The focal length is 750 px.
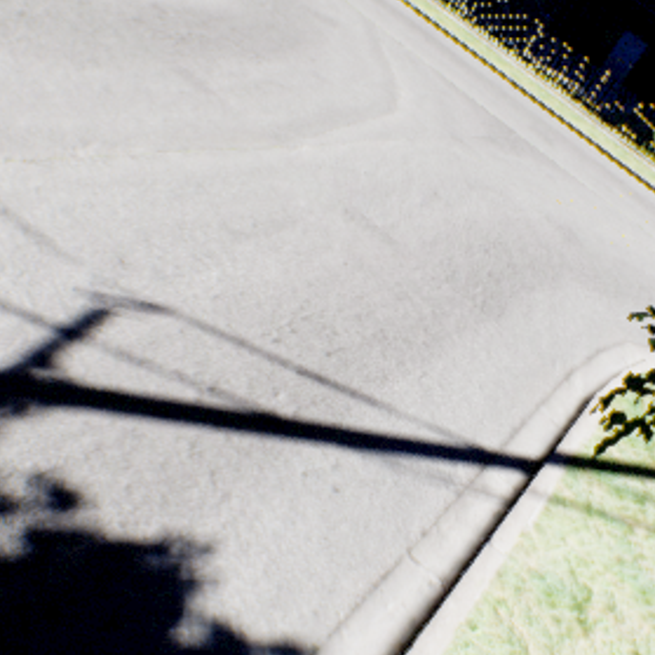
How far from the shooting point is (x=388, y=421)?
562 centimetres

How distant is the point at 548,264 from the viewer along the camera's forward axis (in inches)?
386

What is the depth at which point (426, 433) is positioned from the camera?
225 inches

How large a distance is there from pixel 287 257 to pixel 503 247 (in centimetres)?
376

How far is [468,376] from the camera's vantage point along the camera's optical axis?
6.64 metres

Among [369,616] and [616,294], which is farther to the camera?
[616,294]

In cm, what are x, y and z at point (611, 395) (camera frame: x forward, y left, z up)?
(373, -150, -36)

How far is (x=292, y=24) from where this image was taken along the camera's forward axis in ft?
42.0

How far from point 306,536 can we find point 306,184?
4.63m

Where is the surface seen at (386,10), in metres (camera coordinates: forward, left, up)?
(18.13, -1.53, 7.63)

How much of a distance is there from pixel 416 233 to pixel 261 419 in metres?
4.15

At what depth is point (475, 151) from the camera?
40.6 feet

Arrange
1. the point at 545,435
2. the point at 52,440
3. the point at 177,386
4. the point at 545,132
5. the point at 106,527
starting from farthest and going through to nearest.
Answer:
the point at 545,132 > the point at 545,435 > the point at 177,386 > the point at 52,440 > the point at 106,527

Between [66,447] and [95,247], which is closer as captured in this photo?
[66,447]

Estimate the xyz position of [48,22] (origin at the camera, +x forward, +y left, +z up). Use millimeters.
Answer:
(8324, 2700, 3089)

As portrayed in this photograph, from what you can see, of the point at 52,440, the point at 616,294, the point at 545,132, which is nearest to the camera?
the point at 52,440

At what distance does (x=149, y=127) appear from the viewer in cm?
752

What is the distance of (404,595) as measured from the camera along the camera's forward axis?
4.40 m

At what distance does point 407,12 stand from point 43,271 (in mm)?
16649

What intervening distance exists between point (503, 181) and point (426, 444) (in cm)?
730

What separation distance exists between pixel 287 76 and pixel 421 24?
10028 millimetres

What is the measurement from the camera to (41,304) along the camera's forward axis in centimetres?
502

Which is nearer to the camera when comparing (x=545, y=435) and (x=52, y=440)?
(x=52, y=440)
